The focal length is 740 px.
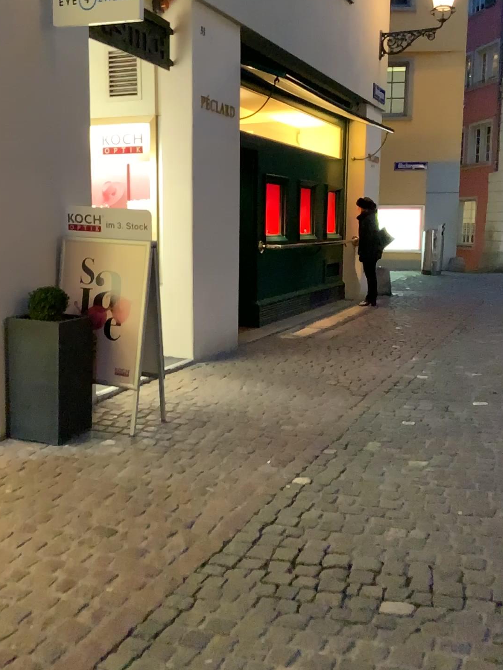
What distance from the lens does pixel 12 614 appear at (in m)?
2.44

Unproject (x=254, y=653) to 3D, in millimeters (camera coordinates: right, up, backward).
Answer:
(7, -951, -2240)

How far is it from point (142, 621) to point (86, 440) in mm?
1945

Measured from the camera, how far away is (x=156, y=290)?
4.54 m

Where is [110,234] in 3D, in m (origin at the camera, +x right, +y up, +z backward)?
(-0.87, 0.62, -4.54)

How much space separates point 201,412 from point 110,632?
2.56 metres

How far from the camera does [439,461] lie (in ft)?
12.9

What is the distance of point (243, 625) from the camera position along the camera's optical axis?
240 cm

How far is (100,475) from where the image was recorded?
373 centimetres

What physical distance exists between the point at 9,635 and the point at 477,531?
183 centimetres

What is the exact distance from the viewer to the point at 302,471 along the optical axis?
3.86m

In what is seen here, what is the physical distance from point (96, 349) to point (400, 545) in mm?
2293

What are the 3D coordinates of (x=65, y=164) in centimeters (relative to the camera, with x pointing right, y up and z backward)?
(-115, 105, -452)

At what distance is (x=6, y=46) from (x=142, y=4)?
81 cm

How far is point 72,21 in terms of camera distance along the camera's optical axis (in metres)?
4.24

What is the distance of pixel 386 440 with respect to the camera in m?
4.33

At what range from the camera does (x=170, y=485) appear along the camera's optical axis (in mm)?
3626
